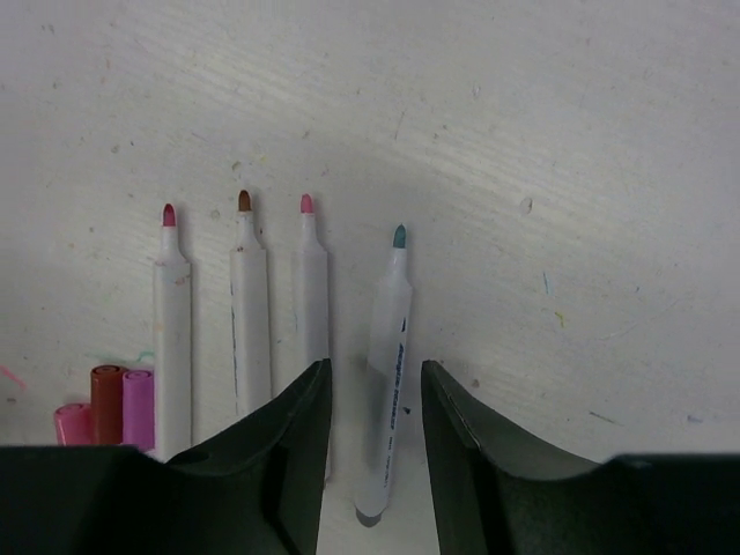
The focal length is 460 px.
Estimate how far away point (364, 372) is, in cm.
16.8
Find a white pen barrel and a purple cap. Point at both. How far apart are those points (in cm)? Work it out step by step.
White pen barrel: pixel (174, 376), depth ≈ 16.6 cm
Purple cap: pixel (137, 380), depth ≈ 16.7 cm
Gap in the image plane ≈ 1.5 cm
Depth gap = 16.7 - 16.6 = 0.1 cm
Straight-line distance = sqrt(gap in the image plane^2 + depth gap^2) = sqrt(1.5^2 + 0.1^2) = 1.5 cm
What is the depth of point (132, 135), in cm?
15.8
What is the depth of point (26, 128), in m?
0.16
